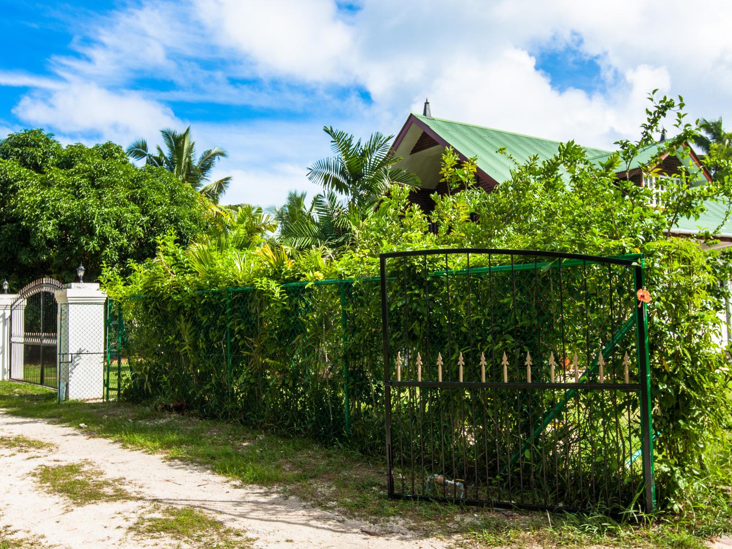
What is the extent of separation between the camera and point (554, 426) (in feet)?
16.7

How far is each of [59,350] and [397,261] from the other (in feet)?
28.7

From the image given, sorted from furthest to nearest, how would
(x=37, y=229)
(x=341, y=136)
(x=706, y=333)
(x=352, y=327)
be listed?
(x=37, y=229), (x=341, y=136), (x=352, y=327), (x=706, y=333)

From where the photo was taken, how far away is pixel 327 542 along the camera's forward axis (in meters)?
4.51

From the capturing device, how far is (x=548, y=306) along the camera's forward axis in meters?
5.07

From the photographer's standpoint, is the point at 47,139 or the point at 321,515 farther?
the point at 47,139

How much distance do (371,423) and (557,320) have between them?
99.1 inches

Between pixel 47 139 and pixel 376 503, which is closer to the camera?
pixel 376 503

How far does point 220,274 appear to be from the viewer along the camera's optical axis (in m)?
9.12

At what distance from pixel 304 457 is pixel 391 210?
113 inches

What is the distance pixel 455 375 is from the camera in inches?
222

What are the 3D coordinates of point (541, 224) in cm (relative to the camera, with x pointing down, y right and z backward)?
(-45, 157, -583)

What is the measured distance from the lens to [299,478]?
6.10 meters

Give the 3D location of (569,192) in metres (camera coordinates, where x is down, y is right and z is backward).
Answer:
(-0.76, 1.89, -6.02)

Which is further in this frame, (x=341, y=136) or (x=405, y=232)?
(x=341, y=136)

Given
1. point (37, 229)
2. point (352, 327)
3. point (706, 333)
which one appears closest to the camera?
point (706, 333)

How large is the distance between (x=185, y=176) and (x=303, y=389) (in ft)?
84.3

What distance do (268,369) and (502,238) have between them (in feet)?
11.6

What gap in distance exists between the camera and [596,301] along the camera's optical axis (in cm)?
492

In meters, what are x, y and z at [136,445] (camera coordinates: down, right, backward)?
(2.05, -2.74, -7.80)

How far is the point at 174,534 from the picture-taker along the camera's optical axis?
4.69 metres

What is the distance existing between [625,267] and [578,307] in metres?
0.45

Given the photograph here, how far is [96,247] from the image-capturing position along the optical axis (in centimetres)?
1770
